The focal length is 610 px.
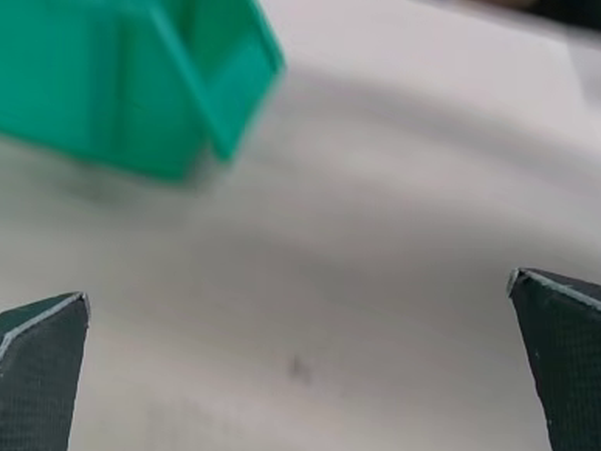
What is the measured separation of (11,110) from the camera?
249mm

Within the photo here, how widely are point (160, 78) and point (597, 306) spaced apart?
183 mm

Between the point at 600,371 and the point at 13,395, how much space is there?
7.1 centimetres

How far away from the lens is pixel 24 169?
25.7cm

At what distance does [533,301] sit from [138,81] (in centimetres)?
17.7

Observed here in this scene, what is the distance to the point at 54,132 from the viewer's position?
25.1cm

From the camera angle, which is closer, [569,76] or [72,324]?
[72,324]

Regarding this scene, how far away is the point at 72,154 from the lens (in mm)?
259

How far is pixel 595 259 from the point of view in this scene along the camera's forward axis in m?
0.292

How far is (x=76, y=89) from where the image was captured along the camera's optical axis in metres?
0.236

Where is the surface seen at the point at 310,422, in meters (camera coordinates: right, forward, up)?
(0.003, 0.172, -0.057)

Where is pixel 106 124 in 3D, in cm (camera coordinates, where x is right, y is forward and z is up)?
(-7.8, 24.3, 4.0)

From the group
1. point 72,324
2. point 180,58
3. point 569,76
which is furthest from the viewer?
point 569,76

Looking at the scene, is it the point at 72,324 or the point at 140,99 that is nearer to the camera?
the point at 72,324

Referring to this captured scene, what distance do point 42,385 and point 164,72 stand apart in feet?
0.556

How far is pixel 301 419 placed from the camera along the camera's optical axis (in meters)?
0.173

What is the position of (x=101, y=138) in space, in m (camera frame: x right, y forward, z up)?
(-0.081, 0.247, 0.036)

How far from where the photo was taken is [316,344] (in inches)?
7.84

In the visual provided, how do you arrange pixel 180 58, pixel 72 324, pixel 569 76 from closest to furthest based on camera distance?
pixel 72 324, pixel 180 58, pixel 569 76

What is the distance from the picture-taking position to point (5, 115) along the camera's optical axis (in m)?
0.251

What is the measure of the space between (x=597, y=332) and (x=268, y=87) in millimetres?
238

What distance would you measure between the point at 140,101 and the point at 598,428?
19.9cm
